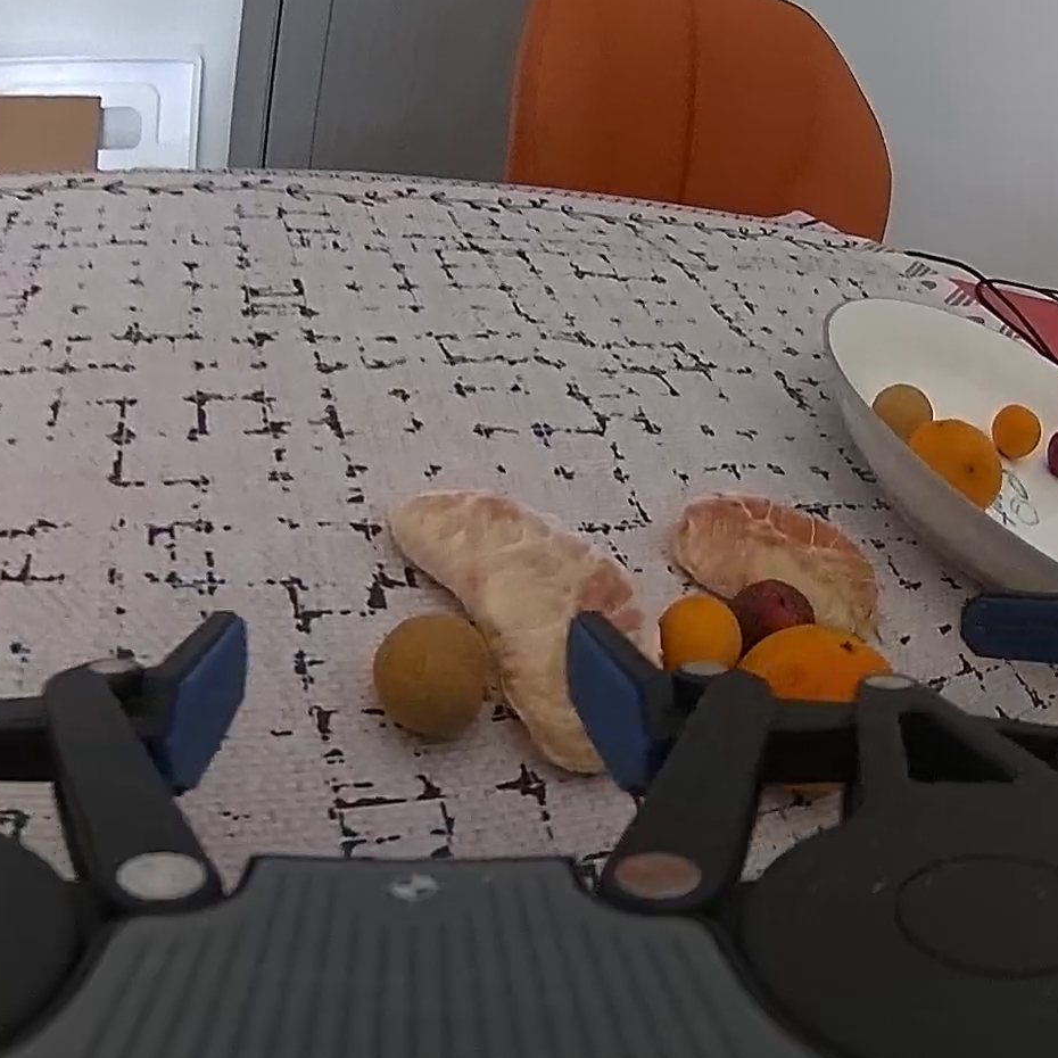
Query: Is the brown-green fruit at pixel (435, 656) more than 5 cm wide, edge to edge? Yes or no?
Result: no
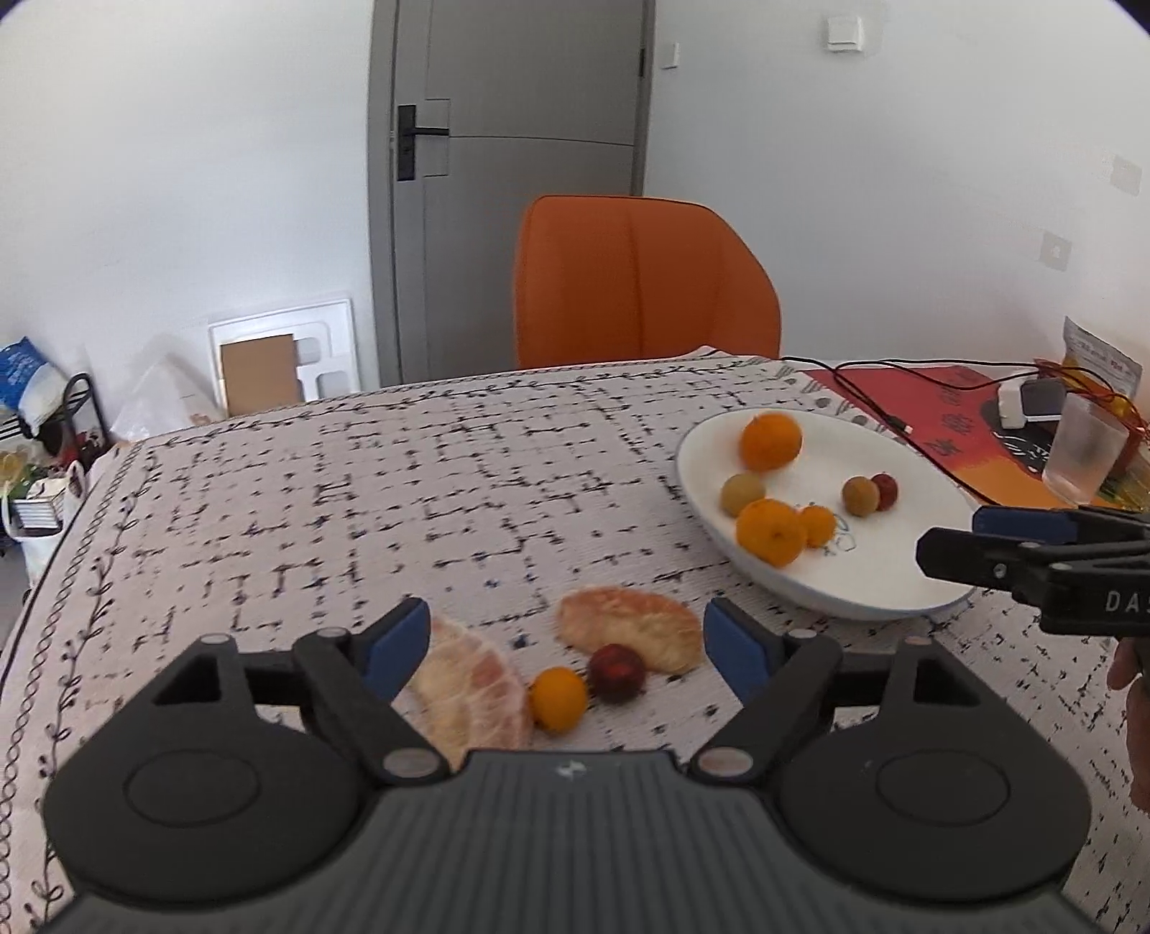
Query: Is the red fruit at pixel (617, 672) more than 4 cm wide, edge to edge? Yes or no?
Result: no
